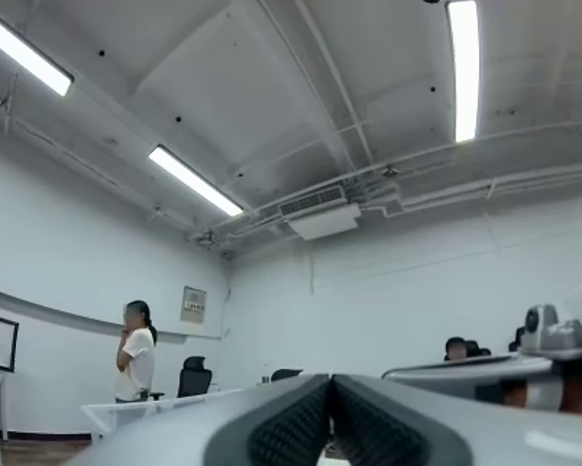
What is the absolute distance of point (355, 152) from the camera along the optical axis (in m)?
2.651

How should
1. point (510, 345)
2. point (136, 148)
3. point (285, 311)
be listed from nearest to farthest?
point (510, 345), point (136, 148), point (285, 311)

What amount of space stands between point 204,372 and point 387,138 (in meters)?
3.475

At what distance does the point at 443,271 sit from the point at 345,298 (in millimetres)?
1345

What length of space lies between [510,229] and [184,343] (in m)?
4.904

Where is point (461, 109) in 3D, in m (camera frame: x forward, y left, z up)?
(1.316, -1.277, 1.034)

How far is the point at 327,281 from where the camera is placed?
118.87 inches

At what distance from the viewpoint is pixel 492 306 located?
177.6 cm

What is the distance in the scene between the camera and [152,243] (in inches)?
118.23

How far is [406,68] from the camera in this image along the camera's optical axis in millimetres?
1744

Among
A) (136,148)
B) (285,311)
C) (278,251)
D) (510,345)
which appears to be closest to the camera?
(510,345)

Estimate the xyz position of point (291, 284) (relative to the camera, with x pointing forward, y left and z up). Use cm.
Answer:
(330.4, -0.2, -79.2)

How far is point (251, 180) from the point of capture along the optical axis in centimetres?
306.7

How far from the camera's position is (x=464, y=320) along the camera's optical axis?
6.220 feet

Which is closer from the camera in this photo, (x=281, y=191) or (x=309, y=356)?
(x=309, y=356)

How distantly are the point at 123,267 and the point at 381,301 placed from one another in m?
3.389

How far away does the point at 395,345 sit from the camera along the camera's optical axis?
218.4 centimetres

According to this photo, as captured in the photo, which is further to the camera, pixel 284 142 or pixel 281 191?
pixel 281 191

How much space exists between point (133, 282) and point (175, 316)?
78.0 centimetres

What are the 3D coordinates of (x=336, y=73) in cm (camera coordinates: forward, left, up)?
(173.5, -35.7, 144.3)

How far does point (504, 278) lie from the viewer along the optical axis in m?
1.817

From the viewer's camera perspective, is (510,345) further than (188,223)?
No

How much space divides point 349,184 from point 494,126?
208.7 cm
